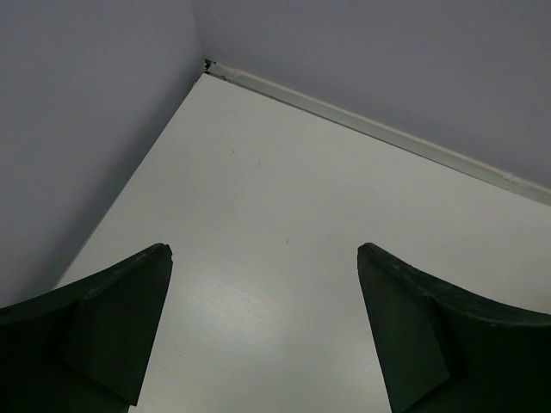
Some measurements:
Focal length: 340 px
Q: Work out how far the surface at column 270, row 151 is from the surface at column 463, row 269.
A: 0.364 m
Q: Depth to the surface at column 270, row 151, please.
A: 0.586 m
Q: Which object lies further away from the lens, the surface at column 466, row 357 or the surface at column 394, row 83?
A: the surface at column 394, row 83
Q: Find the distance between the surface at column 463, row 269 and the camera.
A: 0.520 m
Q: Work out whether the surface at column 26, row 279 or the surface at column 494, row 219 is the more distant one.
A: the surface at column 494, row 219
Q: what is distance of the surface at column 31, row 183 to the camera
A: 0.418 m
